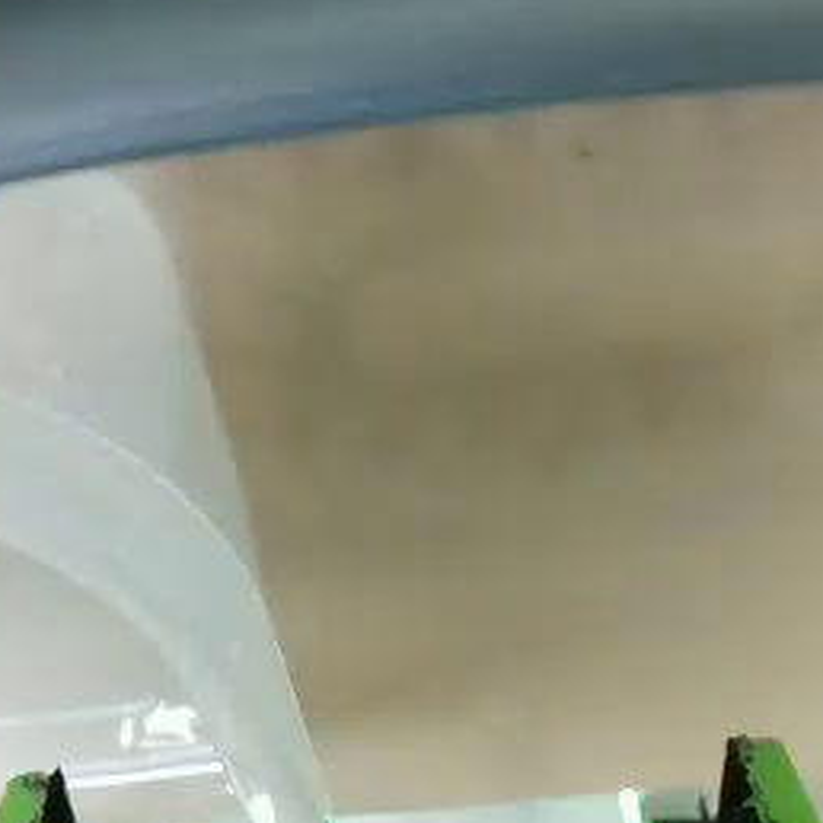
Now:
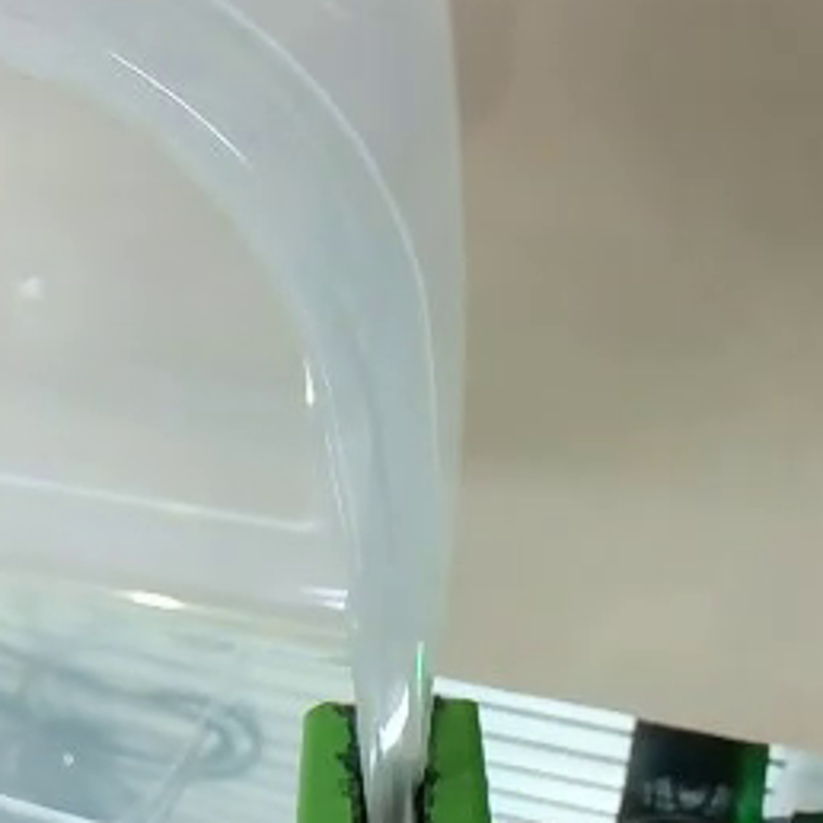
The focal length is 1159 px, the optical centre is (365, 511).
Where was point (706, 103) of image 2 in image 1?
out of view
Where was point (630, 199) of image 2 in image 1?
out of view
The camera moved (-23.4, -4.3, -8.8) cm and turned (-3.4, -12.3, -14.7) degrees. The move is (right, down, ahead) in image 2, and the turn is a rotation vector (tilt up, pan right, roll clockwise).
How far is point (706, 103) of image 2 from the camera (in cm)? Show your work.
Match in image 1: out of view, so can't triangulate
Depth by eye ≈ 25.7 cm
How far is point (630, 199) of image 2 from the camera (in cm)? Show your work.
Match in image 1: out of view, so can't triangulate
Depth by eye ≈ 28.1 cm
